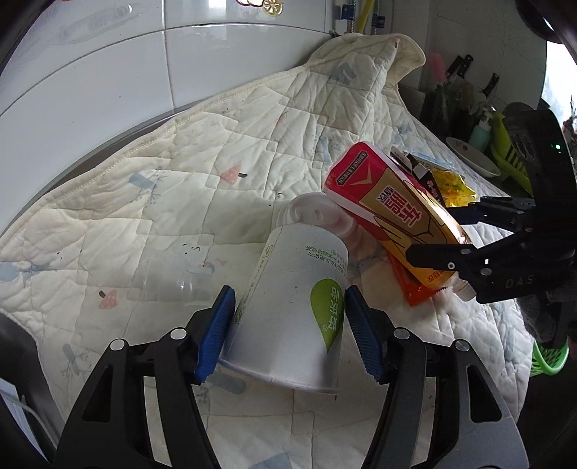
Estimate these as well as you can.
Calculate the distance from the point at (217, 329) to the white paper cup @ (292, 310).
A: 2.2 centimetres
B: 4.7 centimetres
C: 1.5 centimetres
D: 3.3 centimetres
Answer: D
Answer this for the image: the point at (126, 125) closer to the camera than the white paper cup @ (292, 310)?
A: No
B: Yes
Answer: A
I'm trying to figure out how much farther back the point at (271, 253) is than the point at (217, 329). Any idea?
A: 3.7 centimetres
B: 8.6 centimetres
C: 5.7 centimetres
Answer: A
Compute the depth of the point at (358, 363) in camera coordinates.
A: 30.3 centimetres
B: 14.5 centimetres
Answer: B
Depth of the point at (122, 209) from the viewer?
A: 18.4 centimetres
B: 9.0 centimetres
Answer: A
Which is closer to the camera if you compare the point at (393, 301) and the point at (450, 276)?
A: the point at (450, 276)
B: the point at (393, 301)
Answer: A
